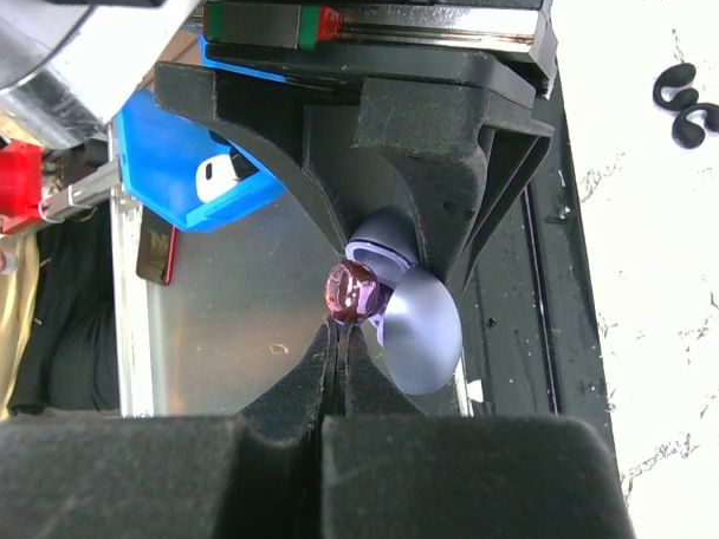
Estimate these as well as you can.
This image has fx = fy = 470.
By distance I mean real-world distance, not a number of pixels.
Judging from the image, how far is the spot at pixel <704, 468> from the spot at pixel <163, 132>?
52.2 cm
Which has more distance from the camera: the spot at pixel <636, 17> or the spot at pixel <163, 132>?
the spot at pixel <163, 132>
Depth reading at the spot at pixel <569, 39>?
31.6 cm
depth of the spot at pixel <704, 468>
26.4 cm
